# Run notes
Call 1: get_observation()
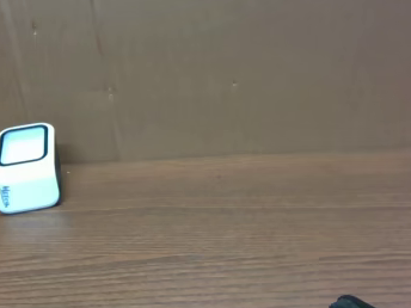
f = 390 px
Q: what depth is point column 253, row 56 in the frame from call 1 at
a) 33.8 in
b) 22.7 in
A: b) 22.7 in
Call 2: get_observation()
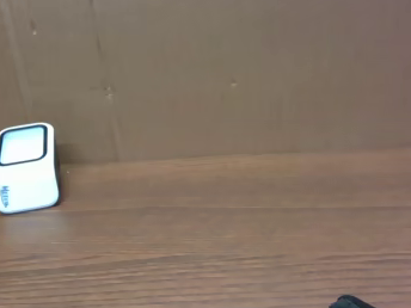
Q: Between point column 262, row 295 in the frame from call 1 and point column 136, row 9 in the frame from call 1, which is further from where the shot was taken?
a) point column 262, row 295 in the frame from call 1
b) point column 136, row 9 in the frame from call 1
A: b) point column 136, row 9 in the frame from call 1
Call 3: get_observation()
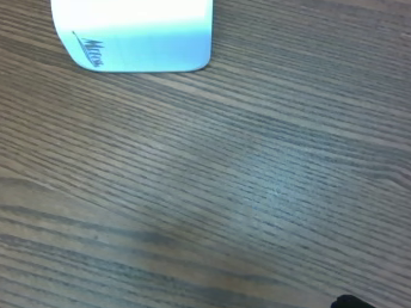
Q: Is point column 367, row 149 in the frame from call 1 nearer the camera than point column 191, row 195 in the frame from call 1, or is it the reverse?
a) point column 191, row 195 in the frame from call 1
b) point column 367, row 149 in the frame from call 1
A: a) point column 191, row 195 in the frame from call 1
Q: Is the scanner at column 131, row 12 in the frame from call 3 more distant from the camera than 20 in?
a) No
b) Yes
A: a) No
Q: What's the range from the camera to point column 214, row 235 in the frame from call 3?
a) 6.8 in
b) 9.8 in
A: b) 9.8 in
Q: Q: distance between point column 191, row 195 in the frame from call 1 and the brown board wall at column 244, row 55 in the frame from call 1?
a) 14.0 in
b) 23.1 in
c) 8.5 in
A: c) 8.5 in
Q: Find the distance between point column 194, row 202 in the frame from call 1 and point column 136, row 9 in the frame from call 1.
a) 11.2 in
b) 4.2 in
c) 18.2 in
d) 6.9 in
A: a) 11.2 in
